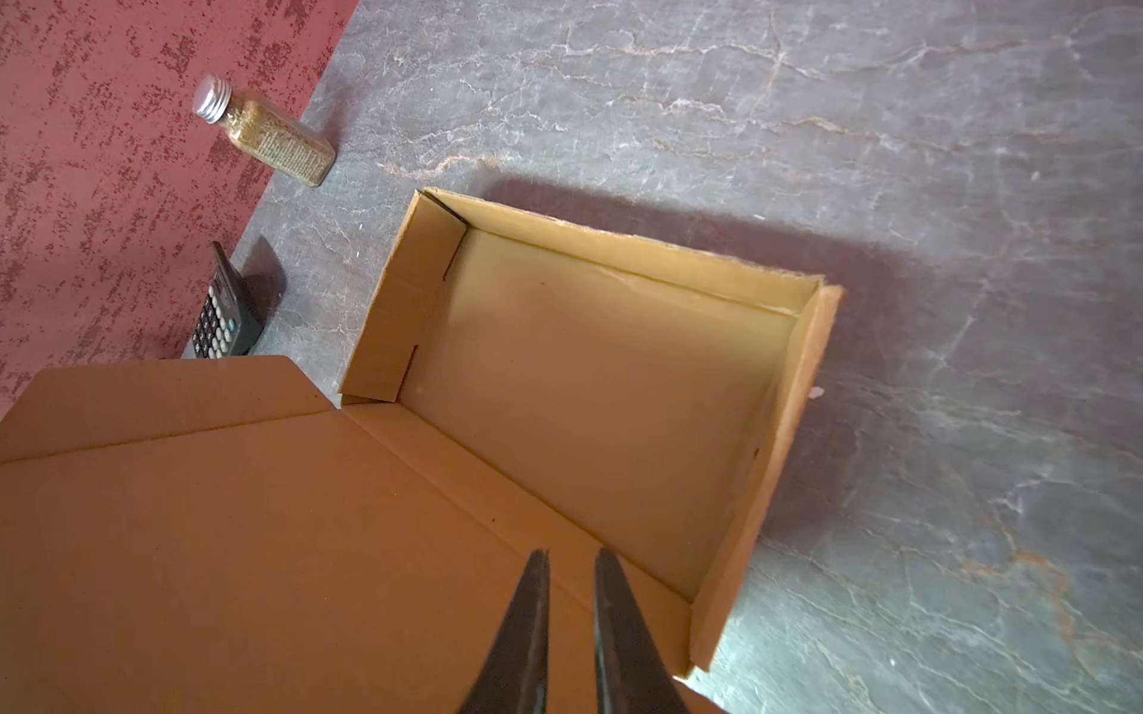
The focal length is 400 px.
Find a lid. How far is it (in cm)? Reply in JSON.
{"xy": [212, 95], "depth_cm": 37.9}
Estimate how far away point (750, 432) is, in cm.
21.4
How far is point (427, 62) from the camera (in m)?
0.422
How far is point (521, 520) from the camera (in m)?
0.239
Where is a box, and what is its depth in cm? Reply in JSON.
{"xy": [525, 375], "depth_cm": 28.7}
